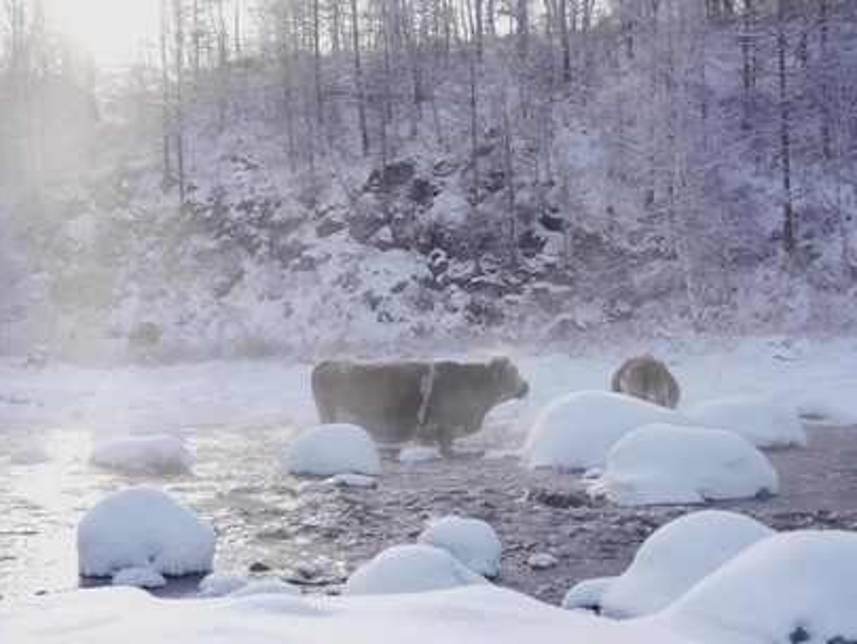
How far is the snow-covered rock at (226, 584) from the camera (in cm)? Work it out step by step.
Endpoints: (198, 584), (249, 582)
True size ≈ 33.0 cm
Apparent size = √((249 − 198)² + (584 − 582)²) = 51 px
Focal length ≈ 1060 px
Distance from the camera = focal length × true size / apparent size = 1060 × 33.0 / 51 = 685.9 cm
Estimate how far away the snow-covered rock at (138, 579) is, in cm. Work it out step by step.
Endpoints: (111, 575), (166, 579)
True size ≈ 37.9 cm
Apparent size = √((166 − 111)² + (579 − 575)²) = 55 px
Distance from the camera = focal length × true size / apparent size = 1060 × 37.9 / 55 = 730.4 cm
